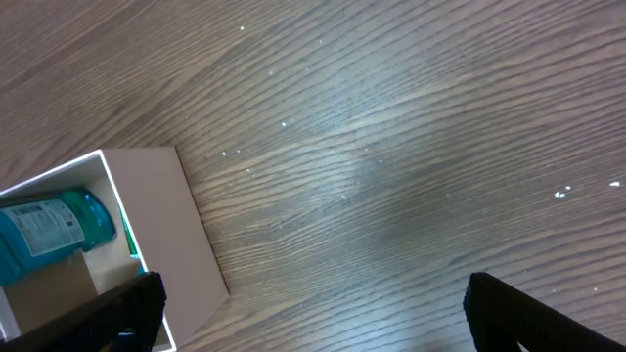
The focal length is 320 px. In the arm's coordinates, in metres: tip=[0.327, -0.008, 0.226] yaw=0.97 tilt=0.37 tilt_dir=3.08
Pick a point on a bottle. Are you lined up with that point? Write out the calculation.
Bottle: pixel (53, 225)
Spot straight below the gripper: (356, 183)
Error right in the picture ≈ -0.310 m
Error up in the picture ≈ -0.045 m
Picture right, in the arm's axes = (cos(yaw), sin(yaw)) = (cos(0.97), sin(0.97)) = (0.565, 0.825)
Picture up, in the arm's axes = (-sin(yaw), cos(yaw)) = (-0.825, 0.565)
Move = error right · picture right + error up · picture up = -0.310 · (0.565, 0.825) + (-0.045) · (-0.825, 0.565) = (-0.138, -0.281) m
Goal = tip + move = (0.327, -0.008) + (-0.138, -0.281) = (0.189, -0.289) m
Length of the move = √((-0.138)² + (-0.281)²) = 0.313 m
Lined up (within 0.02 m)? 0.313 ≥ 0.02, so no
